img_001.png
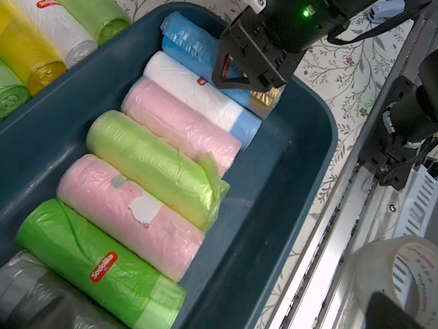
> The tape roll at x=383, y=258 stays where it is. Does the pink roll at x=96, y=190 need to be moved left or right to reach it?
Right
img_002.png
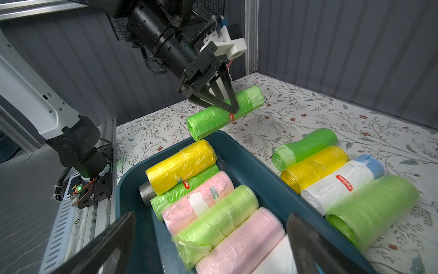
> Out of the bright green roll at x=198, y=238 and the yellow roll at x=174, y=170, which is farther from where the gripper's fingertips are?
The yellow roll
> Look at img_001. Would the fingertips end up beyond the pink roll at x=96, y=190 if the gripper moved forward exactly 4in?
No
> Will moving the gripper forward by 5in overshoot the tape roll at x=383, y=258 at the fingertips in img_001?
No
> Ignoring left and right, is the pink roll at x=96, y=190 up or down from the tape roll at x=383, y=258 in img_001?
Up
